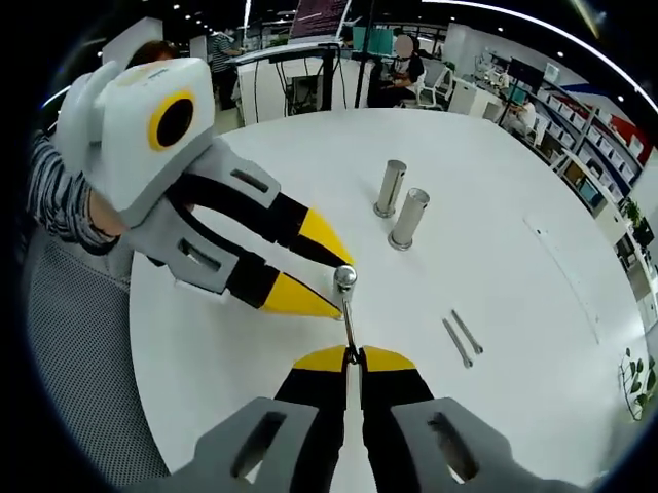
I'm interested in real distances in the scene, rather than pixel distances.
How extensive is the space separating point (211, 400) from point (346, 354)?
127 mm

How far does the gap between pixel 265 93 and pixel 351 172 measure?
175.2 cm

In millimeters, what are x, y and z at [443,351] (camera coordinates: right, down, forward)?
(86, 86, 157)

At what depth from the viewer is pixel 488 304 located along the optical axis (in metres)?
0.185

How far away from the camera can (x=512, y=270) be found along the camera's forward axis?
212 mm

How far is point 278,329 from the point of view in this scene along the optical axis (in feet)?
0.532

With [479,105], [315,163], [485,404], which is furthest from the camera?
[479,105]

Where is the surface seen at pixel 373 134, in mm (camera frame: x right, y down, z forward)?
(60, -226, 373)

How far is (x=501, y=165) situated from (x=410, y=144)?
0.246 m

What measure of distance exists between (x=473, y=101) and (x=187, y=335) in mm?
3477

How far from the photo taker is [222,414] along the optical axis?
113 mm

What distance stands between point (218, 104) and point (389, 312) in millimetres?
3835

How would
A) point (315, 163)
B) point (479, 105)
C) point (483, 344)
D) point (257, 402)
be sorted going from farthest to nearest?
point (479, 105)
point (315, 163)
point (483, 344)
point (257, 402)

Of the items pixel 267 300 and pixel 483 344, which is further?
pixel 483 344

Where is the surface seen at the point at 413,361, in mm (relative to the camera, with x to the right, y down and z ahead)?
(58, 89, 153)

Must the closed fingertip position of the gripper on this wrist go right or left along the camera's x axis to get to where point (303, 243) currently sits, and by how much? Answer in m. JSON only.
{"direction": "left", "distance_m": 0.027}

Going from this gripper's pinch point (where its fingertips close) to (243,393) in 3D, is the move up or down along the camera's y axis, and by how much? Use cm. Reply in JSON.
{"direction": "down", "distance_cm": 4.7}

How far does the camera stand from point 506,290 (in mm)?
195

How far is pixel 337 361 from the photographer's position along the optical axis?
0.091m

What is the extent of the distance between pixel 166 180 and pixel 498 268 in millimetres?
311

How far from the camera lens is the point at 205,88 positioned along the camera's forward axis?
0.062 meters

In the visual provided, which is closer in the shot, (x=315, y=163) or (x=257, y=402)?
(x=257, y=402)

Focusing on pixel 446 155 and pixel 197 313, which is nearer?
pixel 197 313

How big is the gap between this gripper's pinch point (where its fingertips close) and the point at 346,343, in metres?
0.035

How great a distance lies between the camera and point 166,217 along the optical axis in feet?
0.276

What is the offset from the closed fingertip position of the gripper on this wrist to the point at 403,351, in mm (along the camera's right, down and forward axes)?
(45, 20, 33)

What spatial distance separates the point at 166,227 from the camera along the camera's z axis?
0.274ft
